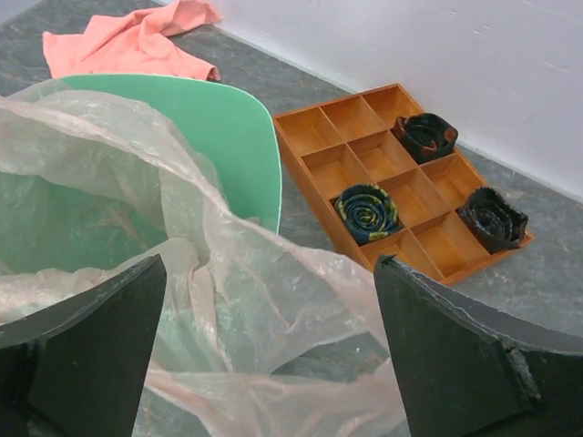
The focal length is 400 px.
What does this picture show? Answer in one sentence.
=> It shows a gripper's view of a green container lined with translucent plastic, beside a divided wooden tray holding rolled-up dark items, with a pink cloth behind.
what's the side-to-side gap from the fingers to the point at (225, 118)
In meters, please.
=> left: 0.041
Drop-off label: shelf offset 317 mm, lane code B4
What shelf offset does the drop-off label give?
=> 317 mm
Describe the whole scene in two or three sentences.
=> A green container with a translucent plastic liner spilling over its edge stands on a grey surface, with two dark gripper fingers in the foreground. To its right is a wooden tray divided into compartments, holding a few dark rolled-up items. A pink cloth lies at the back left, and a pale wall runs along the back.
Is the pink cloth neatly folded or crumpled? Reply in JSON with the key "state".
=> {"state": "crumpled"}
